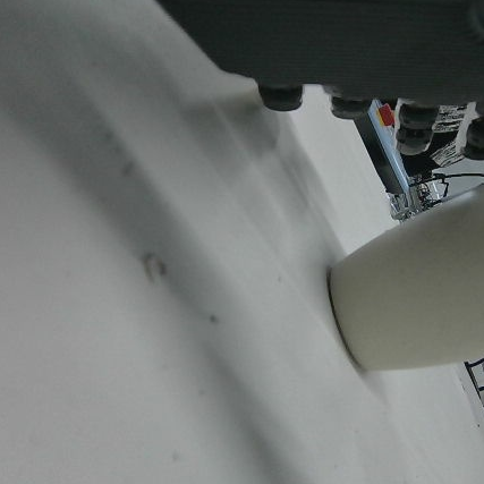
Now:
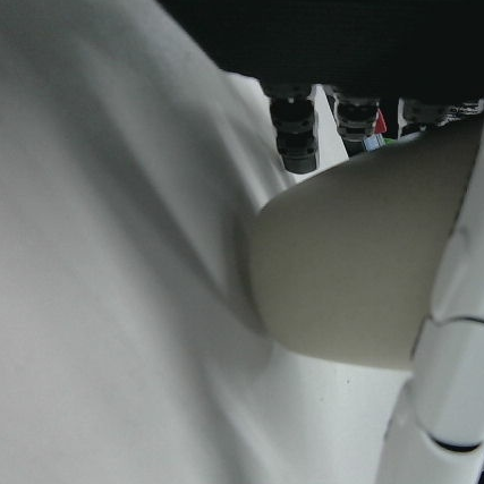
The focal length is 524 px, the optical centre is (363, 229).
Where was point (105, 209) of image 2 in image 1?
[304, 275]
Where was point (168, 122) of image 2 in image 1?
[304, 208]
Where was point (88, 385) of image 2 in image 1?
[323, 361]
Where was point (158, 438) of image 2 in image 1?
[344, 382]
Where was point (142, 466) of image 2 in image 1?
[343, 395]
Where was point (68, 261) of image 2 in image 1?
[304, 306]
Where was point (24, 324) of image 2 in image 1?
[304, 339]
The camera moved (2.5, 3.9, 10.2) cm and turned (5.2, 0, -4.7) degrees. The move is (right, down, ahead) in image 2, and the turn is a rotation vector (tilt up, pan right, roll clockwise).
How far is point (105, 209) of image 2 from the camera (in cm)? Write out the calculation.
Same point in image 1: (304, 275)
Lens distortion: small
With the camera's turn undone = (304, 275) rotated by (-5.2, 0, 4.7) degrees = (298, 318)
Shift in x = 298 - 105 = 193 px
Pixels from centre = 298 - 363 = -65 px
Depth = (focal length * move right - pixels from centre * move ahead) / shift = (524 * 2.5 - (-65) * 10.2) / 193 = (1310 - (-663)) / 193 = 1973 / 193 = 10.2 cm
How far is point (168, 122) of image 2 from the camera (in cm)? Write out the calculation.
Same point in image 1: (304, 208)
Lens distortion: small
With the camera's turn undone = (304, 208) rotated by (-5.2, 0, 4.7) degrees = (304, 251)
Shift in x = 304 - 168 = 136 px
Pixels from centre = 304 - 363 = -59 px
Depth = (focal length * move right - pixels from centre * move ahead) / shift = (524 * 2.5 - (-59) * 10.2) / 136 = (1310 - (-601.8)) / 136 = 1911.8 / 136 = 14.1 cm
